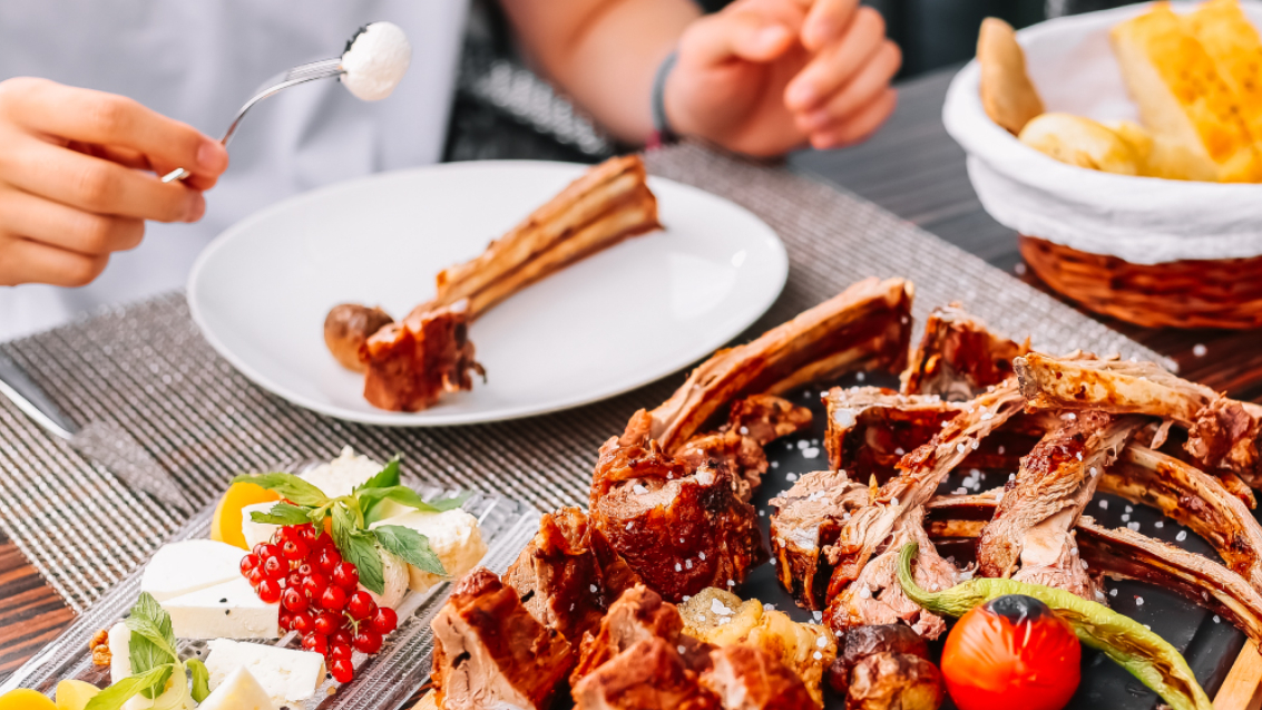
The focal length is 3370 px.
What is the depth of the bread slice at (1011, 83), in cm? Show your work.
Opposite edges: (981, 22), (1022, 129)
Physical span ≈ 4.8 cm
Span in the image = √((1022 − 981)² + (129 − 22)²) = 115 px
Depth = focal length × physical span ÷ span in the image = 3370 × 4.8 ÷ 115 = 140.7 cm
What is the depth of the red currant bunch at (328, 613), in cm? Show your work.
Opposite edges: (274, 533), (375, 653)
Physical span ≈ 5.5 cm
Span in the image = √((375 − 274)² + (653 − 533)²) = 157 px
Depth = focal length × physical span ÷ span in the image = 3370 × 5.5 ÷ 157 = 118.1 cm
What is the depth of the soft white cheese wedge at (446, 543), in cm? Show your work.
Opposite edges: (399, 505), (444, 579)
Physical span ≈ 3.1 cm
Span in the image = √((444 − 399)² + (579 − 505)²) = 87 px
Depth = focal length × physical span ÷ span in the image = 3370 × 3.1 ÷ 87 = 120.1 cm
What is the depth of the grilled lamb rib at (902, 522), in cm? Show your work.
Opposite edges: (1013, 374), (921, 633)
Physical span ≈ 9.6 cm
Span in the image = √((1013 − 921)² + (633 − 374)²) = 275 px
Depth = focal length × physical span ÷ span in the image = 3370 × 9.6 ÷ 275 = 117.6 cm
